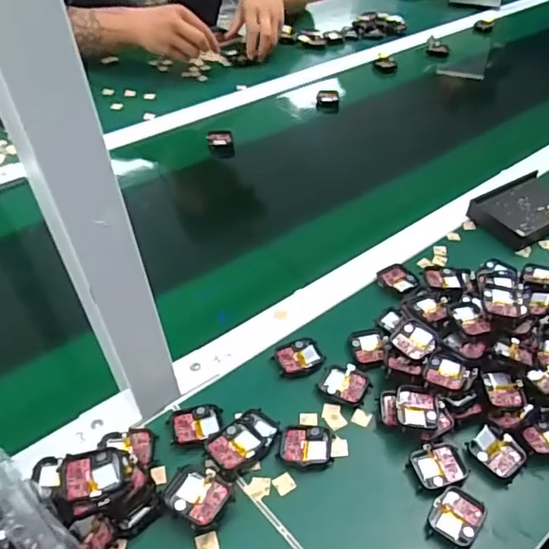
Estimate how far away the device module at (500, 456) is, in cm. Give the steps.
Endpoints: (477, 433), (519, 471)
Real span ≈ 4.9 cm
Span in pixels = √((519 − 477)² + (471 − 433)²) = 57 px
Focal length ≈ 540 px
Distance = focal length × real span ÷ span in pixels = 540 × 4.9 ÷ 57 = 46.4 cm
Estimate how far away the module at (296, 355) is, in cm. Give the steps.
Endpoints: (278, 367), (320, 350)
Real span ≈ 4.4 cm
Span in pixels = √((320 − 278)² + (367 − 350)²) = 45 px
Distance = focal length × real span ÷ span in pixels = 540 × 4.4 ÷ 45 = 52.8 cm
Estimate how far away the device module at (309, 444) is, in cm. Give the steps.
Endpoints: (278, 448), (332, 447)
Real span ≈ 4.6 cm
Span in pixels = √((332 − 278)² + (448 − 447)²) = 54 px
Distance = focal length × real span ÷ span in pixels = 540 × 4.6 ÷ 54 = 46.0 cm
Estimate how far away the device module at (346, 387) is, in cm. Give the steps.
Endpoints: (317, 384), (369, 384)
Real span ≈ 4.9 cm
Span in pixels = 369 − 317 = 52 px
Distance = focal length × real span ÷ span in pixels = 540 × 4.9 ÷ 52 = 50.9 cm
